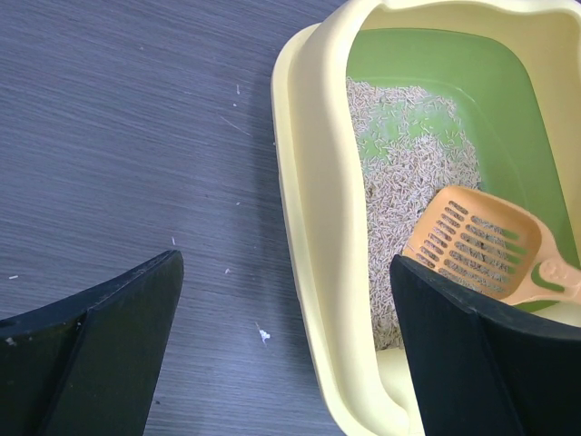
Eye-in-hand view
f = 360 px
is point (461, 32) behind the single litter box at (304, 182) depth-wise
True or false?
True.
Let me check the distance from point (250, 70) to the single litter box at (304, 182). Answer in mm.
My estimate is 175 mm.
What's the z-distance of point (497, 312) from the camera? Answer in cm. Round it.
Close to 8 cm.
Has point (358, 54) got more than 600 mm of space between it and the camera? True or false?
False.
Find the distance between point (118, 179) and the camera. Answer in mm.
Approximately 319 mm.
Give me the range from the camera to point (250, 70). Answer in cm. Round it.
Roughly 37 cm from the viewpoint.
